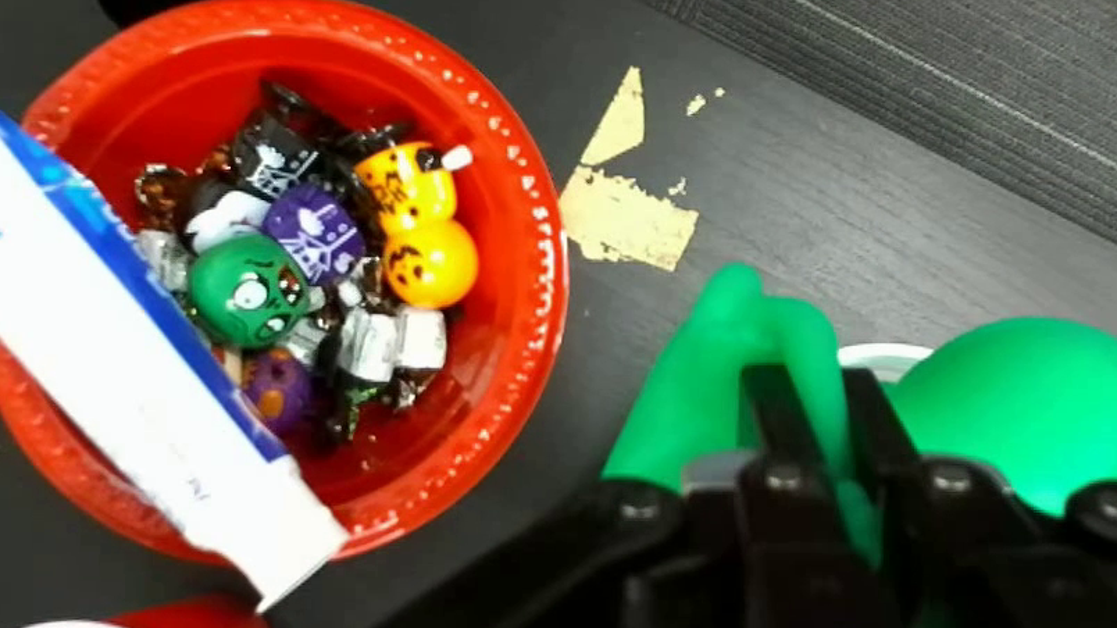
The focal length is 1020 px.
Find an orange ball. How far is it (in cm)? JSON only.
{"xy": [428, 256], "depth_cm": 32.6}
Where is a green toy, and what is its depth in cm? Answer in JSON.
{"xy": [243, 281], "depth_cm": 29.5}
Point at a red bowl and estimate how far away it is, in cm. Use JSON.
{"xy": [157, 96], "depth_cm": 32.2}
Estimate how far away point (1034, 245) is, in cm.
38.7
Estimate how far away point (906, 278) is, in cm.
38.1
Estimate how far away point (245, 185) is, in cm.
31.8
